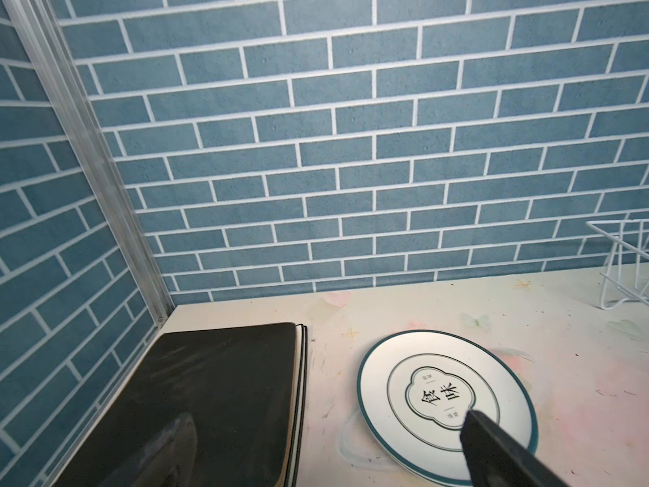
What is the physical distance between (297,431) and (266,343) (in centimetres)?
11.3

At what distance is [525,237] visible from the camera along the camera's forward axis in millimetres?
521

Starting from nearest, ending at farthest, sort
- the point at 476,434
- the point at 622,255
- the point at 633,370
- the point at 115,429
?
the point at 476,434 < the point at 115,429 < the point at 633,370 < the point at 622,255

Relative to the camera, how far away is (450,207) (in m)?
0.497

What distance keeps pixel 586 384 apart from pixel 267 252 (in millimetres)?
496

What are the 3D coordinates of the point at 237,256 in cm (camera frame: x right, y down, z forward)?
(-17.1, 2.7, 53.2)

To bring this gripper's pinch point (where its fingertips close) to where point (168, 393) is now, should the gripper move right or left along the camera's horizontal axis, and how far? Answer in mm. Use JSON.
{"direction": "left", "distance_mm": 180}

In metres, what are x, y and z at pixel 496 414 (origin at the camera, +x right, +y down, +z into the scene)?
(0.187, 0.174, 0.282)

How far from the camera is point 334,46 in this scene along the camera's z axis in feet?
1.335

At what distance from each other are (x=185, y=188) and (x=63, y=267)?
0.656 feet

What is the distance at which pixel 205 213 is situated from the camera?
499mm

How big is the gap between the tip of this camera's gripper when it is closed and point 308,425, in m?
0.251

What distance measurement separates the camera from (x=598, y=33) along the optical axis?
15.92 inches

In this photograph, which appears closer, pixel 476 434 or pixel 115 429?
pixel 476 434

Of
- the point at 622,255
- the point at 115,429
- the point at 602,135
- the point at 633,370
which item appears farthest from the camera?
the point at 622,255

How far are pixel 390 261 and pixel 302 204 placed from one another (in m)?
0.203

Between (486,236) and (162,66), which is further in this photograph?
(486,236)

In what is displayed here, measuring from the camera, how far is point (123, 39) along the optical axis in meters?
0.405

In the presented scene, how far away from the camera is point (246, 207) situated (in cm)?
49.5

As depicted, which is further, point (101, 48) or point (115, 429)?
point (101, 48)

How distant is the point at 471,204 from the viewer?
495 mm

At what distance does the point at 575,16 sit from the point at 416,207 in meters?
0.308

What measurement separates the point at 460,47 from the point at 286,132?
27.6 cm

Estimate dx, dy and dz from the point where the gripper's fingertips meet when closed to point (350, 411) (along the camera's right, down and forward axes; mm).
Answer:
(30, 128, 219)

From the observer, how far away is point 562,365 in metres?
0.335

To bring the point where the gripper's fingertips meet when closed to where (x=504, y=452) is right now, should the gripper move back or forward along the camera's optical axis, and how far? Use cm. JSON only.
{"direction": "back", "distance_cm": 1.9}

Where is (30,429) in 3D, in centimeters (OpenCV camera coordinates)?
(-35.6, 20.9, 31.5)
